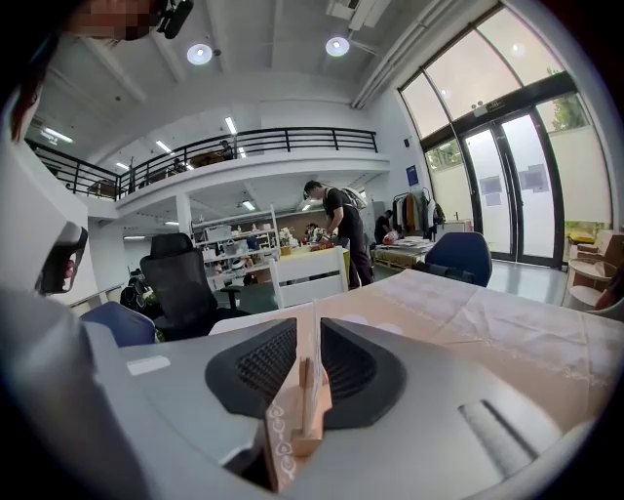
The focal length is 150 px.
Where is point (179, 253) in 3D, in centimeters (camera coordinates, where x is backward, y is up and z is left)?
(-96.4, -4.8, 107.2)

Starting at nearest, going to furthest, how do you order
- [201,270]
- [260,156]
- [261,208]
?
[201,270] < [260,156] < [261,208]

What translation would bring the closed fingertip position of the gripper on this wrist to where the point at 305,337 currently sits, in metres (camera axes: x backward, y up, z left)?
(-0.183, -0.141, 0.006)

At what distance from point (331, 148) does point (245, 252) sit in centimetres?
347.3

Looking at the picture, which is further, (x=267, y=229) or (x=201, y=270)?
(x=267, y=229)

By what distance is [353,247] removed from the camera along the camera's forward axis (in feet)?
5.896

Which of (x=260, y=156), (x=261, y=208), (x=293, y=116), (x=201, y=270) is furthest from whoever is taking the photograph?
(x=261, y=208)

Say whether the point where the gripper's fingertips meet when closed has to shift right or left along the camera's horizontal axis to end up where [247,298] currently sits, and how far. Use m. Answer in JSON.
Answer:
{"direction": "left", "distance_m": 1.288}

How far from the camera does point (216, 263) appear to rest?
10.949 ft

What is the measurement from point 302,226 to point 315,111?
188.01 inches

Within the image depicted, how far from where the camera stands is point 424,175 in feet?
8.845

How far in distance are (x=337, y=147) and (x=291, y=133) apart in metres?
1.282

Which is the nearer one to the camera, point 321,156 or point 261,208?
point 321,156

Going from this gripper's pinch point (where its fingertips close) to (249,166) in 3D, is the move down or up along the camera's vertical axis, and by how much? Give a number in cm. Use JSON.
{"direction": "up", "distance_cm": 183.9}

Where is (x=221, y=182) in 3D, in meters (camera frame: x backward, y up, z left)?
(-2.794, 1.437, 1.975)

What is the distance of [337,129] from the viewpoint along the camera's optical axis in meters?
3.384

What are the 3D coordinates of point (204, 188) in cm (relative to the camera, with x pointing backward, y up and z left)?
(-279.4, 133.3, 244.6)

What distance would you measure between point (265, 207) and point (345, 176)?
147.68 inches

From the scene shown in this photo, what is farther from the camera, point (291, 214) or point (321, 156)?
point (291, 214)

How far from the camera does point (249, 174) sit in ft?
9.517

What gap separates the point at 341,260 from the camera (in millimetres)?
731

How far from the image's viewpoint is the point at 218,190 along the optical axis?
3856 mm

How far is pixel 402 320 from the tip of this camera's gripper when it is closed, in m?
0.285

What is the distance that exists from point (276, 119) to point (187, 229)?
11.856ft

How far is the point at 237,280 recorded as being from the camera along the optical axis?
3.824m

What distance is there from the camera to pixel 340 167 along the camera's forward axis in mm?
3323

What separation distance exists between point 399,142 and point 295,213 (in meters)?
5.070
